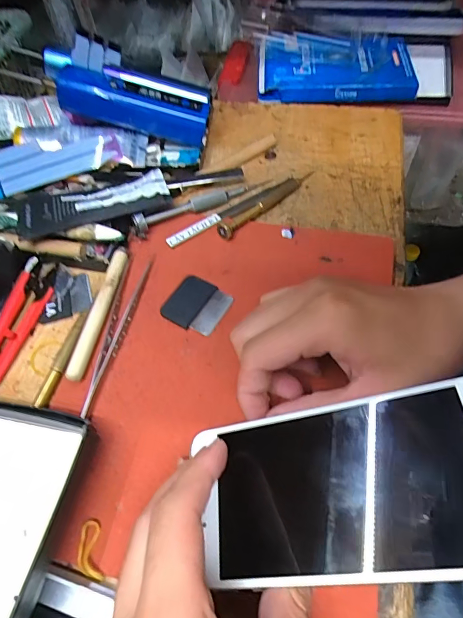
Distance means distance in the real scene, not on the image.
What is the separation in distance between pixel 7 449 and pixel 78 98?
0.287 meters

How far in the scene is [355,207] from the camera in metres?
0.336

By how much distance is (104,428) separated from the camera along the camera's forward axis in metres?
0.243

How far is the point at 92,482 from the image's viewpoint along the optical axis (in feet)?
0.748

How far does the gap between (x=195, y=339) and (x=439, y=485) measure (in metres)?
0.163

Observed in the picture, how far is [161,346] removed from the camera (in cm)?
27.4

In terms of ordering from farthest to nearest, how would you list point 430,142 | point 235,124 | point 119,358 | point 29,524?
point 430,142 → point 235,124 → point 119,358 → point 29,524

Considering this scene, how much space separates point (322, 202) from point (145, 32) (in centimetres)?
49.6

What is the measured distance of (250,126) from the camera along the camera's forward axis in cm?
39.5

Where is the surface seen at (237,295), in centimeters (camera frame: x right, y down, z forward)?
(0.4, -1.0, 28.9)

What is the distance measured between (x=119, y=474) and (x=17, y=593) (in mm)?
70

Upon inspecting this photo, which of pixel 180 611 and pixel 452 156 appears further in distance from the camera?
pixel 452 156

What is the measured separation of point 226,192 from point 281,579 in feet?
0.900

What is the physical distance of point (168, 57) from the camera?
533mm

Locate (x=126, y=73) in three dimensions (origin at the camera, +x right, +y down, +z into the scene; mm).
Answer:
(-93, -208, 359)

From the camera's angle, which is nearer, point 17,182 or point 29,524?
point 29,524

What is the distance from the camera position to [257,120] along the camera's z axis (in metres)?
0.399

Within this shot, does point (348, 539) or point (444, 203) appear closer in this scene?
point (348, 539)

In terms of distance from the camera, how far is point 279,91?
0.422 metres

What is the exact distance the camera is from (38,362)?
0.275 meters

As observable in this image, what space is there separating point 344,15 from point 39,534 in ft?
1.794

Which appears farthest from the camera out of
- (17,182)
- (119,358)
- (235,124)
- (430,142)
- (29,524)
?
(430,142)

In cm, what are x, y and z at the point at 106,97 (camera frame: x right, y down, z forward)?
(-10.6, -18.0, 34.4)
